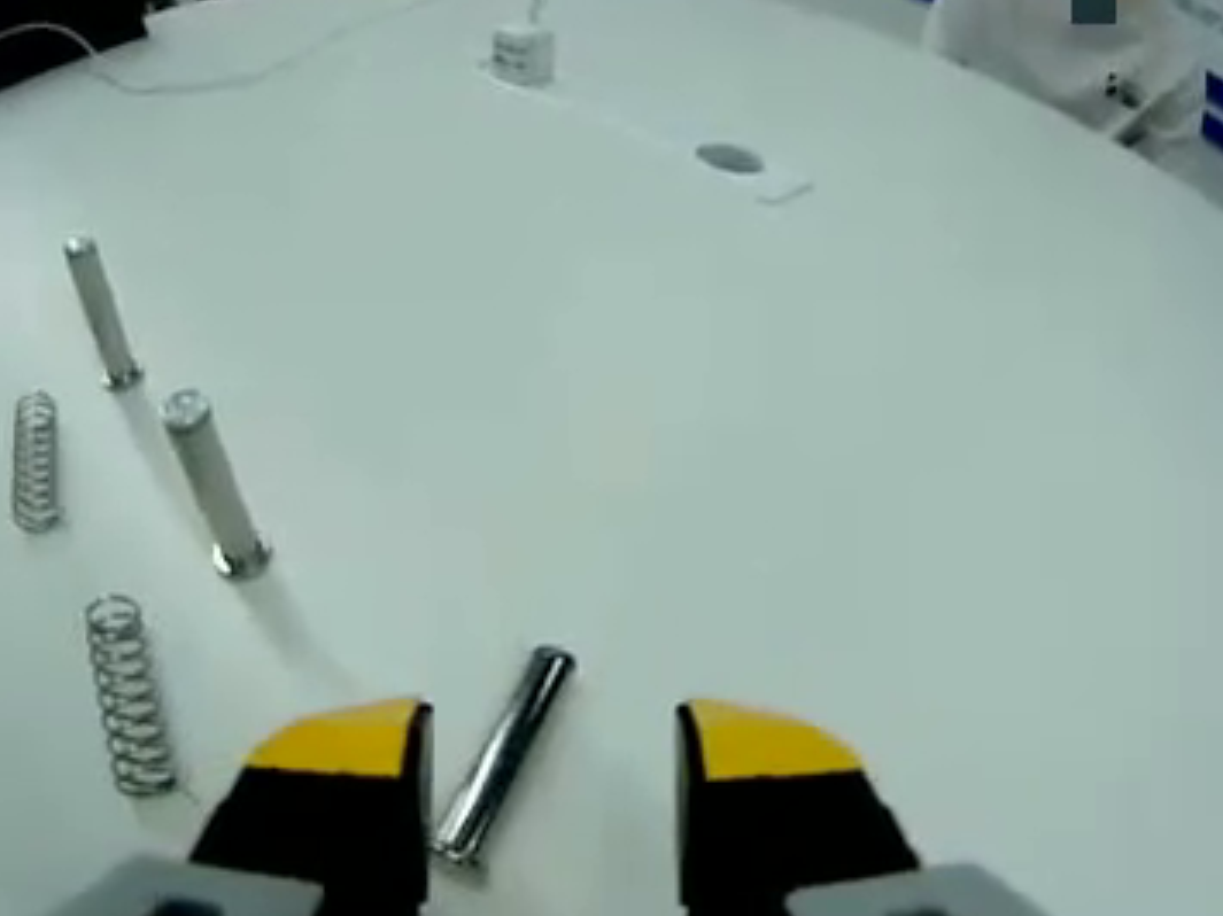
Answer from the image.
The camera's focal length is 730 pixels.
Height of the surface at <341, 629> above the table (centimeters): 0.0
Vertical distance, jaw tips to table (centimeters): 3.8
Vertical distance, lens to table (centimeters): 16.6
